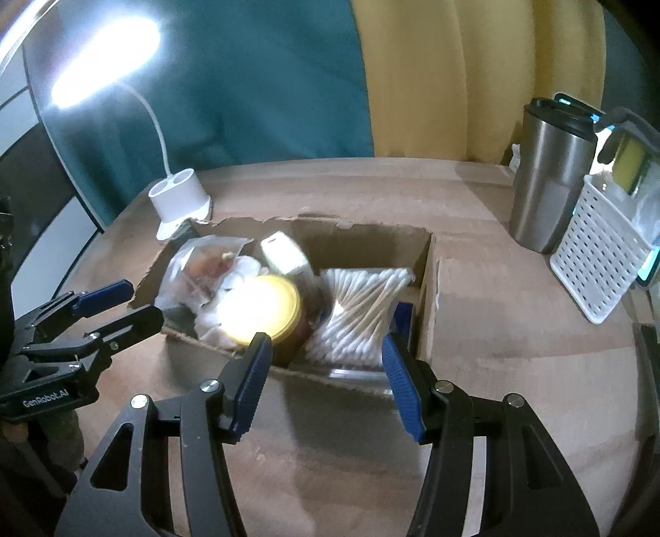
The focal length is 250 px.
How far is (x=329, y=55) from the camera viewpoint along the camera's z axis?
27.7cm

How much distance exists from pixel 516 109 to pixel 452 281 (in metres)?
0.360

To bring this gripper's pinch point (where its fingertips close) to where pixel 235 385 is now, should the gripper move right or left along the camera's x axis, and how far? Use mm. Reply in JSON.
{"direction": "left", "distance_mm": 32}

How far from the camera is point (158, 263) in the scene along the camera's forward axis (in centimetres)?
22.4

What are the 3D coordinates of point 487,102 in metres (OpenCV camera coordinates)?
(0.255, -0.269, 0.274)

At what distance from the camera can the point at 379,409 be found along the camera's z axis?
0.547 ft

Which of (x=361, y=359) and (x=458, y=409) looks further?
(x=361, y=359)

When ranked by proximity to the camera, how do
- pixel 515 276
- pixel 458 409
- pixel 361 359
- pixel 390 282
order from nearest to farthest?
pixel 458 409 → pixel 361 359 → pixel 390 282 → pixel 515 276

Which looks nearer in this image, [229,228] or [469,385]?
[469,385]

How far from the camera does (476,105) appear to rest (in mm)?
282

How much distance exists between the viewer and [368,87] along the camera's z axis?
30.8cm

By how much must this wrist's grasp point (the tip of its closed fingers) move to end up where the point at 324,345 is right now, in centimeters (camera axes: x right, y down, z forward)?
(-0.2, 1.0, 2.7)

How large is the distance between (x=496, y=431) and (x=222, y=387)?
3.62 inches

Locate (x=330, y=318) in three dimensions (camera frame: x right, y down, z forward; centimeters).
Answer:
(0.3, 3.0, 16.7)

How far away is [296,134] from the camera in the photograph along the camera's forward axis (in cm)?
41.0

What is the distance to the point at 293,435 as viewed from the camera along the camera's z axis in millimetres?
164

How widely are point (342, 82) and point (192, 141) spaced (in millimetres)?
345

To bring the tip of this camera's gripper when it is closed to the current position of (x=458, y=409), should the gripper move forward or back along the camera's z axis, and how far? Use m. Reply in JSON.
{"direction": "back", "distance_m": 0.067}

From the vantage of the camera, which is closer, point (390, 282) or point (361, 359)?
point (361, 359)

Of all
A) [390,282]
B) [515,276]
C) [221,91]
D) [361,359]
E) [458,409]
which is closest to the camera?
[458,409]

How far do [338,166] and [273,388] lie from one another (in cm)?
36.0

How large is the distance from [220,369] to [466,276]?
252 millimetres

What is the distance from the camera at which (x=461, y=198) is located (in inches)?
12.00

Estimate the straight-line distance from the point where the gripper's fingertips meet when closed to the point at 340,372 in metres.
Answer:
0.034

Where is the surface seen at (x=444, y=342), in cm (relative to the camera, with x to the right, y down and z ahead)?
(9.8, 5.8, 19.0)

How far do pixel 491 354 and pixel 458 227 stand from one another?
0.517 ft

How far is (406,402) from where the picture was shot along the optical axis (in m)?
0.079
